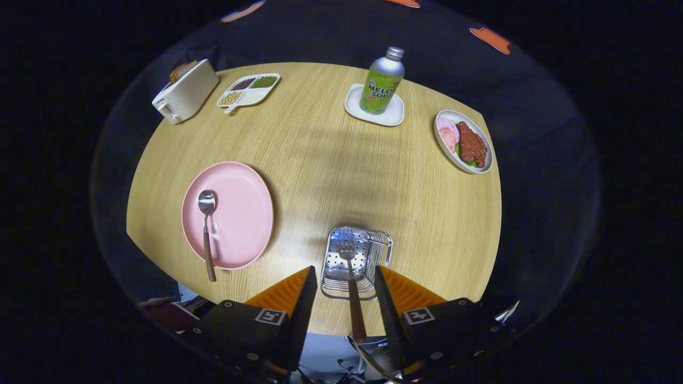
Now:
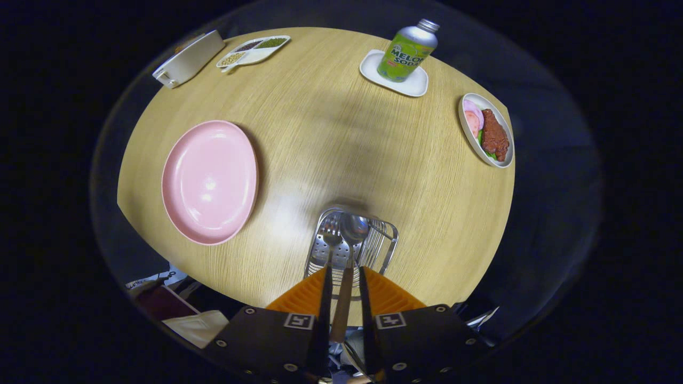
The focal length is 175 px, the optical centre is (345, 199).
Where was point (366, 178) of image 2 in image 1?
[363, 202]
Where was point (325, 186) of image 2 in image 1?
[330, 213]
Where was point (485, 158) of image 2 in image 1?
[465, 168]
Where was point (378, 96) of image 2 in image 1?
[363, 130]
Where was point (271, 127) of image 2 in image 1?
[278, 166]
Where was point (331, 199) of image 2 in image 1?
[335, 223]
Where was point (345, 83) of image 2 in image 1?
[335, 122]
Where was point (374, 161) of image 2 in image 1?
[367, 188]
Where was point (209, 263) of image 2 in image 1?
[231, 287]
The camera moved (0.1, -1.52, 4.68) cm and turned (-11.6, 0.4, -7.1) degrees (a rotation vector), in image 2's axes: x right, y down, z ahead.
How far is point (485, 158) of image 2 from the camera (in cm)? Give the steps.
Same point in image 1: (465, 168)
Lens distortion: too large to triangulate
Depth ~ 24.8 cm
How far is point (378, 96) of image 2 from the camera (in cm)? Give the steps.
Same point in image 1: (363, 130)
Lens distortion: too large to triangulate
Depth ~ 24.1 cm
